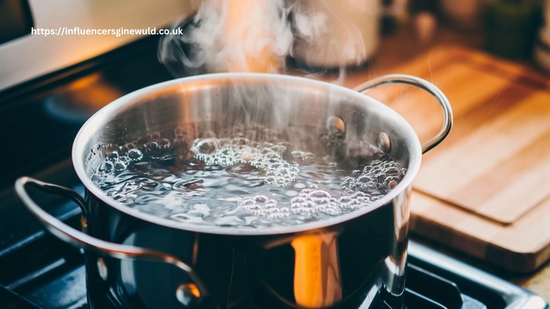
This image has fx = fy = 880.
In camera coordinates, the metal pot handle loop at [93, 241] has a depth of 533 millimeters.
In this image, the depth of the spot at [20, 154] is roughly 781 millimeters.
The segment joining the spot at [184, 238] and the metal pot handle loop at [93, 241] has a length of 55 millimeters.
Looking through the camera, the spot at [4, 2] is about 722 millimeters away.
